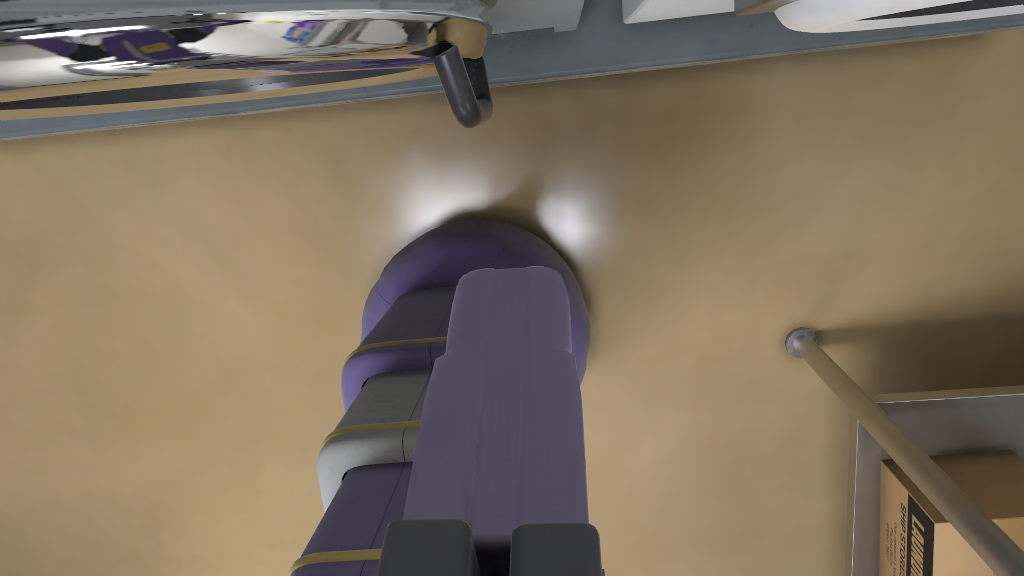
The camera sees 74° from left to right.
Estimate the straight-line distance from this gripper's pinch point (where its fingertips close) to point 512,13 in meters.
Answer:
0.555

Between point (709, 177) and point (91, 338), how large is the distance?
1.347m

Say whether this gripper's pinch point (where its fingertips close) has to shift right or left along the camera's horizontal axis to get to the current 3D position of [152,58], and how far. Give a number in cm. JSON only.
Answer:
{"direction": "left", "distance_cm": 17.5}

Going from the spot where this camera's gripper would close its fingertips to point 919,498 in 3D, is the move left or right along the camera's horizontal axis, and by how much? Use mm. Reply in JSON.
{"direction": "right", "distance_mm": 597}

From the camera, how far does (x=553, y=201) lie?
4.335ft

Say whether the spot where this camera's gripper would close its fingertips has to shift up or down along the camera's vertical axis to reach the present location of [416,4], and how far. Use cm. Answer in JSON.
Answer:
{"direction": "up", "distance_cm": 16.8}

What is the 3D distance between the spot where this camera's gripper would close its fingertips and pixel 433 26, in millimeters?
329

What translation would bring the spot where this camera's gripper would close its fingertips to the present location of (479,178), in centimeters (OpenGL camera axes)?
(-6.4, 21.6, -118.9)

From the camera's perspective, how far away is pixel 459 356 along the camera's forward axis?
10.7 cm

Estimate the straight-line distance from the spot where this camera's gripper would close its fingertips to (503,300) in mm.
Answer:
13

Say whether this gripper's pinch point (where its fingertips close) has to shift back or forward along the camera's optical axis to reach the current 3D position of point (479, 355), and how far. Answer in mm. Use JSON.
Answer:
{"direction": "back", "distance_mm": 24}

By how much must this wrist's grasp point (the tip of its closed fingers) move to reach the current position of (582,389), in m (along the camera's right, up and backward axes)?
(0.148, -0.212, -1.298)

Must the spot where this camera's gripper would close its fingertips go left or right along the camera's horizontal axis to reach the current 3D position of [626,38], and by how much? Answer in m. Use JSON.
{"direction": "right", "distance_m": 0.154}

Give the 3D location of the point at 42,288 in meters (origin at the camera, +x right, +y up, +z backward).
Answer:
(-1.008, -0.001, -1.453)

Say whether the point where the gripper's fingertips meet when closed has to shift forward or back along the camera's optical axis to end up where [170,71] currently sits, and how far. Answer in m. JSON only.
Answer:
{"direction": "forward", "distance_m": 0.207}

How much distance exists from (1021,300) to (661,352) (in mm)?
692

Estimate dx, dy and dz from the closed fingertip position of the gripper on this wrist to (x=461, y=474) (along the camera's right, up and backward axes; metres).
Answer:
(-0.007, -0.022, 0.041)

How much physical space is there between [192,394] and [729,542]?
123.7 centimetres

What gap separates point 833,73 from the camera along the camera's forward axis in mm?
1220

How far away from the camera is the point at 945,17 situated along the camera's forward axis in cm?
64.0
